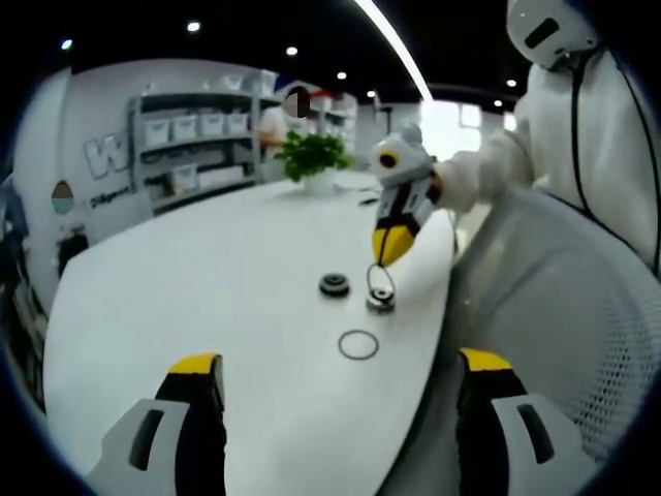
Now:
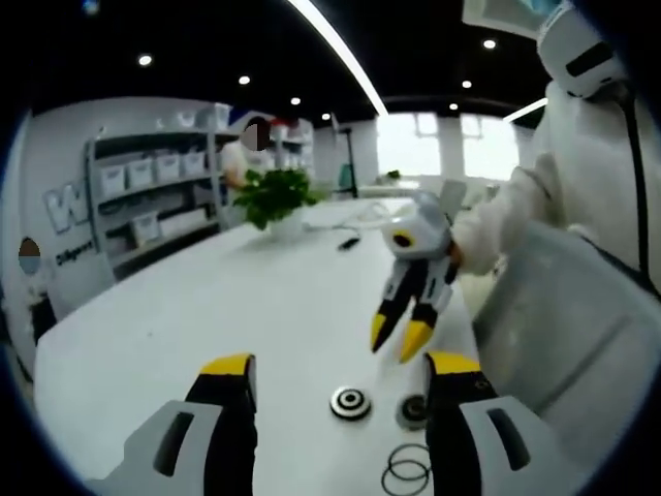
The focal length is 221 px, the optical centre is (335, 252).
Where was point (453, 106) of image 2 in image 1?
[498, 103]
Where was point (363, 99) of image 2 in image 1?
[408, 83]
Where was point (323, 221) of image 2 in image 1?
[353, 184]
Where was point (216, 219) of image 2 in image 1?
[253, 176]
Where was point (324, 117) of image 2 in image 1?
[369, 94]
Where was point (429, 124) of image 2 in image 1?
[472, 116]
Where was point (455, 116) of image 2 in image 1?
[499, 112]
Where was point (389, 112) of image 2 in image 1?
[435, 98]
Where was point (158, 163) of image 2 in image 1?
[202, 120]
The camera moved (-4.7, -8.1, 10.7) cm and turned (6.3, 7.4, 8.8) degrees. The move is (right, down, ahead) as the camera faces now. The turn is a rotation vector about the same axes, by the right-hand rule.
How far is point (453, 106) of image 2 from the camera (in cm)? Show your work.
Same point in image 1: (498, 103)
Lens distortion: too large to triangulate
Depth by eye ≈ 366.9 cm
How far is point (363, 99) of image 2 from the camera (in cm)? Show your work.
Same point in image 1: (408, 83)
Lens distortion: too large to triangulate
Depth by eye ≈ 399.8 cm
